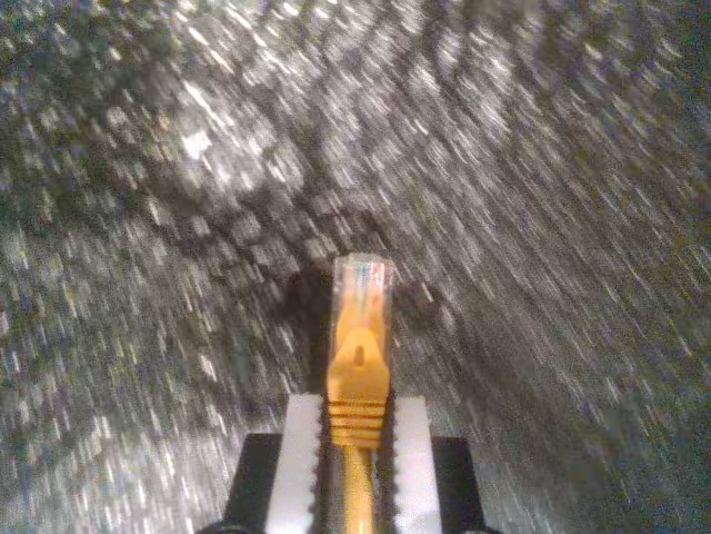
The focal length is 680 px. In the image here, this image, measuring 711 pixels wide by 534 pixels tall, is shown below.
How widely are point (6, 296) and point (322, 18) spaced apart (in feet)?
0.303

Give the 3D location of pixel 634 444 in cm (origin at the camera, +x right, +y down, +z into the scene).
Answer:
(8.8, 5.8, 22.2)

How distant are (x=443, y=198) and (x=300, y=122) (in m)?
0.042

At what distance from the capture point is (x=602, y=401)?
0.696 ft

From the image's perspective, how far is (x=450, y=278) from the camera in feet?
0.596

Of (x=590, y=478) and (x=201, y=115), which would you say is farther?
(x=590, y=478)

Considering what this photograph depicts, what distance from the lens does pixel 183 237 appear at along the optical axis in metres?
0.156

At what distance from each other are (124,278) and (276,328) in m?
0.038

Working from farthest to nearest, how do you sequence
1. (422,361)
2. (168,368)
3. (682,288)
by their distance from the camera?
(682,288), (422,361), (168,368)

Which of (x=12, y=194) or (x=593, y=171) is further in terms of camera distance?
(x=593, y=171)

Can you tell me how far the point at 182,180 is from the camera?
0.152 metres

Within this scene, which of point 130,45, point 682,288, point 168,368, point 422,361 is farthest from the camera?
point 682,288

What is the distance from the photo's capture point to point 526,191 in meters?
0.182

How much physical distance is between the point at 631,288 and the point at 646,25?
0.075 m

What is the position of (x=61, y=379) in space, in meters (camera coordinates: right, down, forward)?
(-0.069, 0.026, 0.156)

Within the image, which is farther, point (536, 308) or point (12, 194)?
point (536, 308)

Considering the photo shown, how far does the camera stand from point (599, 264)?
19.7cm

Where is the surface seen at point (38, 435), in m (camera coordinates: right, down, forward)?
(-0.075, 0.040, 0.158)

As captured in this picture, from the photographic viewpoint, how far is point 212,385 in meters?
0.168

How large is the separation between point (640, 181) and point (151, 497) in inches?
6.19

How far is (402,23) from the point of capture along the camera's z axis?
15.8 centimetres

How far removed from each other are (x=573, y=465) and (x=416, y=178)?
110 mm

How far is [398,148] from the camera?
16.7 cm
